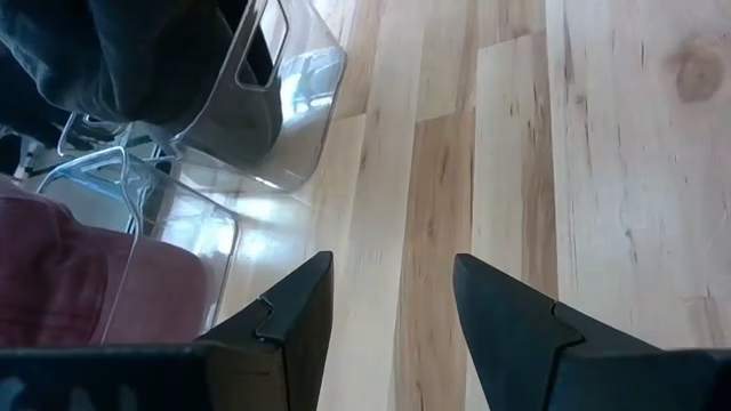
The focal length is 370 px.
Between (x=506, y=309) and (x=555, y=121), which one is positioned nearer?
(x=506, y=309)

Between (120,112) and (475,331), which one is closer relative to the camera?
(475,331)

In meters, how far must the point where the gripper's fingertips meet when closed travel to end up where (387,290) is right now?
0.129

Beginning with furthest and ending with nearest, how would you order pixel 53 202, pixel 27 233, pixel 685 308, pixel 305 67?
pixel 305 67 > pixel 53 202 > pixel 27 233 > pixel 685 308

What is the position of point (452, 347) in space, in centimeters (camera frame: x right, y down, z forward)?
(4.6, 7.5, 20.0)

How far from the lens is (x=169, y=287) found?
0.306 meters

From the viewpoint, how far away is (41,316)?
251 millimetres

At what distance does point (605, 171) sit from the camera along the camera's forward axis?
0.623 feet

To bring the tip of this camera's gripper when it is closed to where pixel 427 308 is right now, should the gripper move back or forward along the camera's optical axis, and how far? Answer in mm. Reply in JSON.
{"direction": "forward", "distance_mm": 106}

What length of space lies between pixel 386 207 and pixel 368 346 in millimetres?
92

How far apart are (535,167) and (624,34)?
0.301 ft

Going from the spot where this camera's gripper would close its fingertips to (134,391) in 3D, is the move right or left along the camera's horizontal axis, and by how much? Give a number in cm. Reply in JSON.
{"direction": "left", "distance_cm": 3.2}

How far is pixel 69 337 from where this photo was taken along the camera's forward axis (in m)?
0.260

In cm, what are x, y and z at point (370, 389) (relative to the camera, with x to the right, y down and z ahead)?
(0.1, 10.7, 21.7)

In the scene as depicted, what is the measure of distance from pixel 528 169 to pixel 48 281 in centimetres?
32.9

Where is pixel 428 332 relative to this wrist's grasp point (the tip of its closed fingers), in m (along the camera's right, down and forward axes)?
(0.024, 0.052, 0.101)

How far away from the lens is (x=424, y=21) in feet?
0.996

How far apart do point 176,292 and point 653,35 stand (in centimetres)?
37.2

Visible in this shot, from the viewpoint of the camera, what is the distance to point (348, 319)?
24.1cm

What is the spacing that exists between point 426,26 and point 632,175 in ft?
0.638

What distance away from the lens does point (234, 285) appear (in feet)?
1.020

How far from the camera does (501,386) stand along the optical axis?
0.253 ft

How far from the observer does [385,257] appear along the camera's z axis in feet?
0.799

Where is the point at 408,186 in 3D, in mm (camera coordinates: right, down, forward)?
(27, -15, 253)

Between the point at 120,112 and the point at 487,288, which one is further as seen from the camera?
the point at 120,112

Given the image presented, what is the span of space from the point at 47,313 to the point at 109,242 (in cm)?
7.2

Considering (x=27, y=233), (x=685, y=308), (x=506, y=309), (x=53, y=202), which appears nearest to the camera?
(x=506, y=309)
